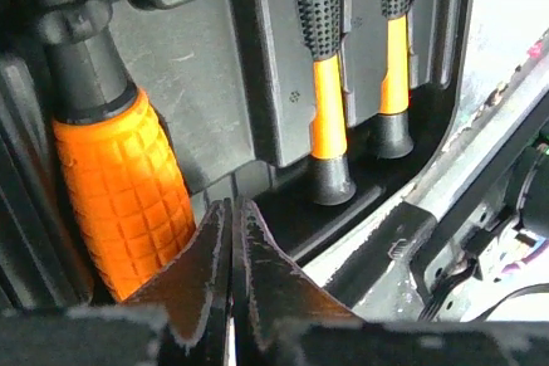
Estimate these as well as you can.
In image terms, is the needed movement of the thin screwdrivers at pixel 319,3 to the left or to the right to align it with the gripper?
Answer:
Left
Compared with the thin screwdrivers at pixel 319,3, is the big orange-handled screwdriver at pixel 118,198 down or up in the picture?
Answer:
Down
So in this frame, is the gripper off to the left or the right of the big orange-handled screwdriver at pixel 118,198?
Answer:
Right
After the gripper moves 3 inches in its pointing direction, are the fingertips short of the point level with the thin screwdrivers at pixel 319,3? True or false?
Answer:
False
